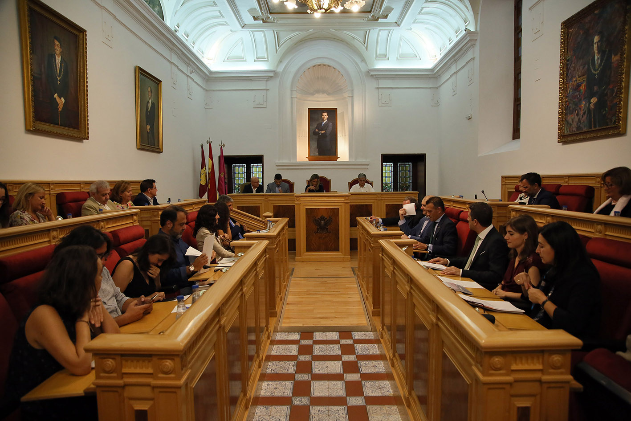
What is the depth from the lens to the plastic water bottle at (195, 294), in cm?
221.1
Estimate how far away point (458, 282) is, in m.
2.811
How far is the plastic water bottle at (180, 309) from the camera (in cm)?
213.5
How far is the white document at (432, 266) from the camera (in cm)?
342.0
